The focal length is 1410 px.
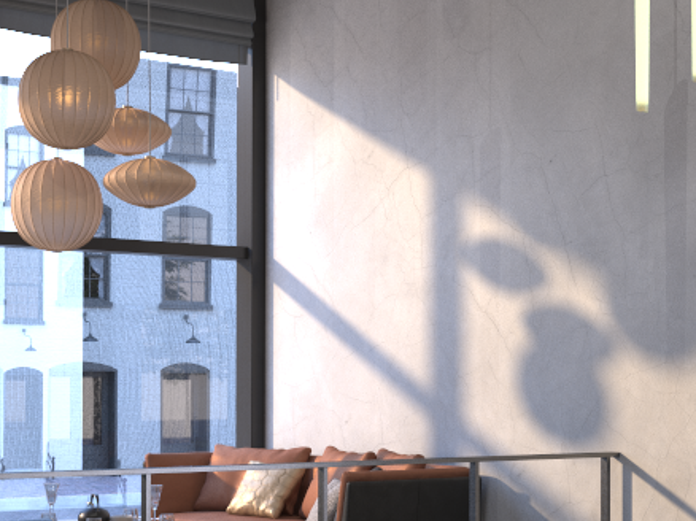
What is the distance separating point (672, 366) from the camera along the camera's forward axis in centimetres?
612

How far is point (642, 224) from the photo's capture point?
6.32 m

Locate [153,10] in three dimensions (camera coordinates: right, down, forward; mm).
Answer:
(-1186, -1517, 8720)

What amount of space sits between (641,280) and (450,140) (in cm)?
160

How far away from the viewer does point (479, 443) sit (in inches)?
283

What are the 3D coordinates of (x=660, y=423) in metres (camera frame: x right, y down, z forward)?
(1.37, 0.72, 6.16)

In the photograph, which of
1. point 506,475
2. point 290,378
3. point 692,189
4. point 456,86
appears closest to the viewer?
point 692,189

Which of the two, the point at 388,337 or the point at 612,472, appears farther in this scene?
the point at 388,337

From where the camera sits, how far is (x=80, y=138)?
681 cm

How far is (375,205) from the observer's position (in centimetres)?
805

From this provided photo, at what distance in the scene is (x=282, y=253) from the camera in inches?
349

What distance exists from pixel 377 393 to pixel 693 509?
2390mm

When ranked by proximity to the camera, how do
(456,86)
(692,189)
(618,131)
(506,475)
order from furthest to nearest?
(456,86) > (506,475) > (618,131) > (692,189)

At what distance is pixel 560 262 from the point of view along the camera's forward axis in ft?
22.2

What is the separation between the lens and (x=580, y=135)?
6691 mm

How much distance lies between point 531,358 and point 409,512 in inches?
37.9

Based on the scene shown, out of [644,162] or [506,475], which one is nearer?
[644,162]

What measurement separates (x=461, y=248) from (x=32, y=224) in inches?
86.6

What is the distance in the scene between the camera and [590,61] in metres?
6.67

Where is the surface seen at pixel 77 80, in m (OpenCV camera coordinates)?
(-1.28, -0.84, 6.71)

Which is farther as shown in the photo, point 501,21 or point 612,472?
point 501,21

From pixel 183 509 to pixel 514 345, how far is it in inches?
99.0

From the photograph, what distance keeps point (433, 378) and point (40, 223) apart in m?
2.20
